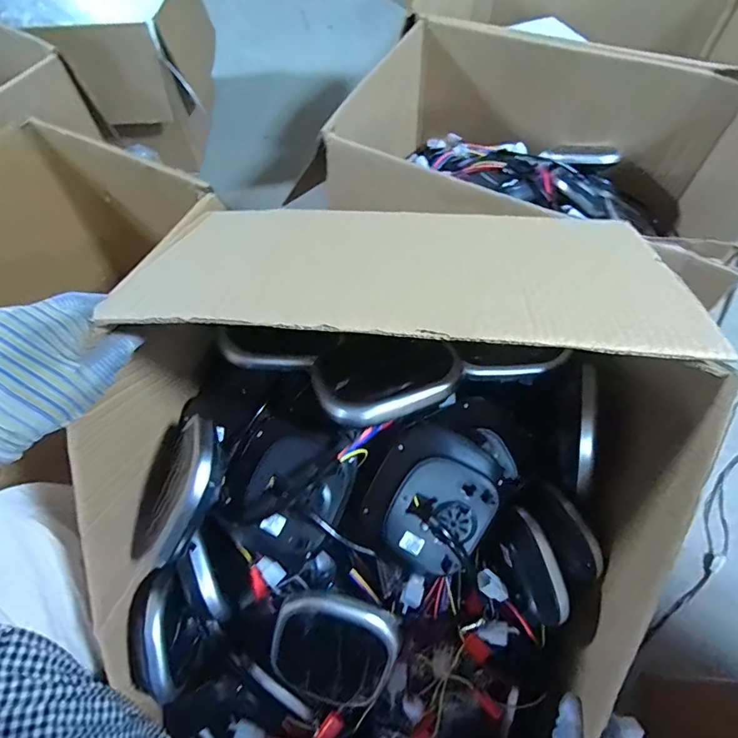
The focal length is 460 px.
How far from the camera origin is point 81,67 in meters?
1.035

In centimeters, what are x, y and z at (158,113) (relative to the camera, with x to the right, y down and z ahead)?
(-56.1, -68.1, 122.7)

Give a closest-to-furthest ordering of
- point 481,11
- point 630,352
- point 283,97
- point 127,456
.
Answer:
point 630,352, point 127,456, point 481,11, point 283,97

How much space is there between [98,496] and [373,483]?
0.245 m

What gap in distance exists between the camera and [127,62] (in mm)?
1098

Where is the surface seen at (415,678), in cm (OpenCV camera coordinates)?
(5.0, 32.9, 48.9)

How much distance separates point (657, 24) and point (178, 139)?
1285 millimetres

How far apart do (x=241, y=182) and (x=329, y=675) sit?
1.372m

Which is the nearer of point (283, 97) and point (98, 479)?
point (98, 479)

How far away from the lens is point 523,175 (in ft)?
2.720

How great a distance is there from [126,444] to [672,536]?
45.4 cm

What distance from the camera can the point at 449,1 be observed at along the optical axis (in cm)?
113.7

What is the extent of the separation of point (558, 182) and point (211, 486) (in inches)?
31.02

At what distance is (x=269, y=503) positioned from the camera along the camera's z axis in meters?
0.453

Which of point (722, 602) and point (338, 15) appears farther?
point (338, 15)

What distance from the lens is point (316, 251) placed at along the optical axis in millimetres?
456

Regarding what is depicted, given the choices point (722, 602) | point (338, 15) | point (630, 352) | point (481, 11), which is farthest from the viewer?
point (338, 15)

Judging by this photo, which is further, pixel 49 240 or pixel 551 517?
pixel 49 240

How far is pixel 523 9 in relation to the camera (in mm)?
1240

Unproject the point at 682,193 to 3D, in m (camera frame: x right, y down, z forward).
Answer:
(0.648, -0.362, 0.950)

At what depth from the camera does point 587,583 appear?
1.445 ft

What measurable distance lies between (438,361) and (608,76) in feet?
2.904

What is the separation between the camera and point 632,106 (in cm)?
94.5
